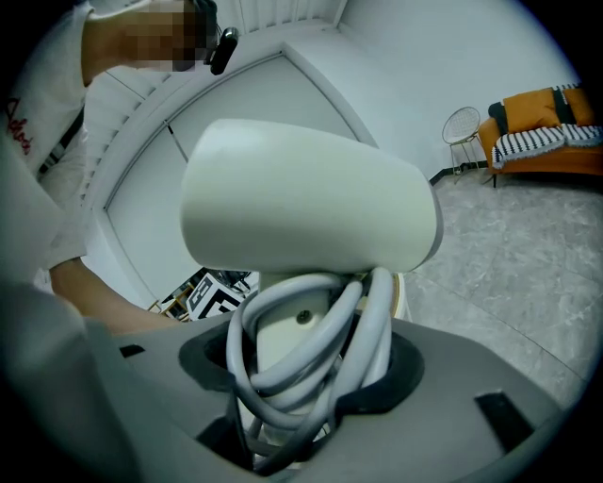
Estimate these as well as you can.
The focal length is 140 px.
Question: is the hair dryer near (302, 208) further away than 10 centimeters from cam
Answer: Nope

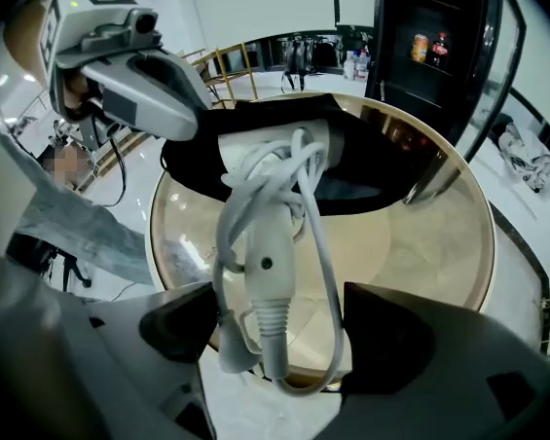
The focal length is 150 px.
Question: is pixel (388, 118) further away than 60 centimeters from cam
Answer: Nope

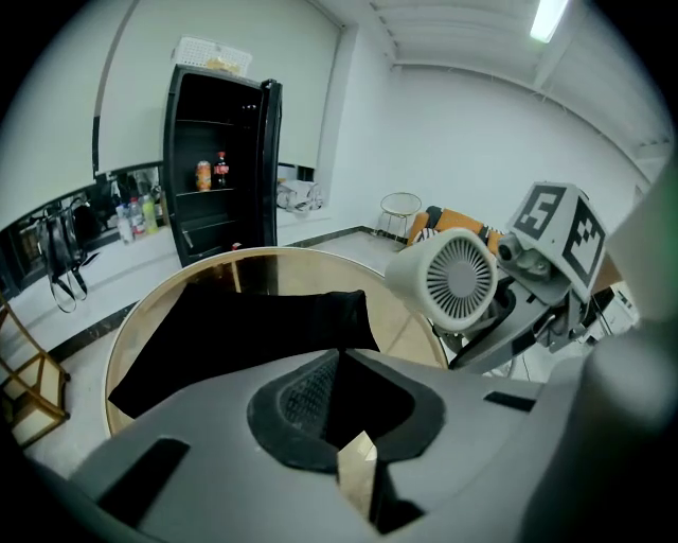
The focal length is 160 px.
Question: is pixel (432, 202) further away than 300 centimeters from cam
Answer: Nope

